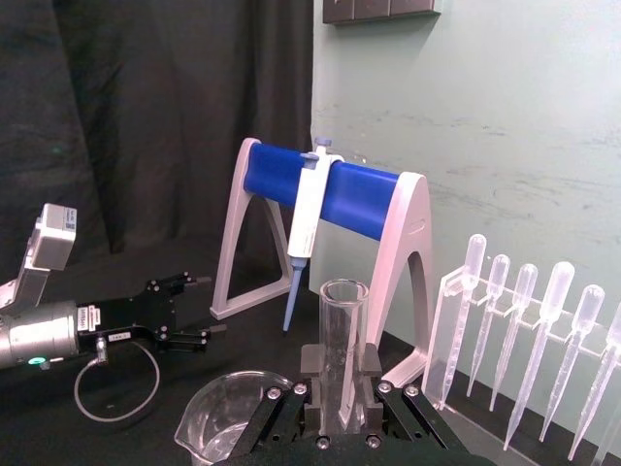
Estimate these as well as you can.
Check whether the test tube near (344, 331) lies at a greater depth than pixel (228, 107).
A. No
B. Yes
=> A
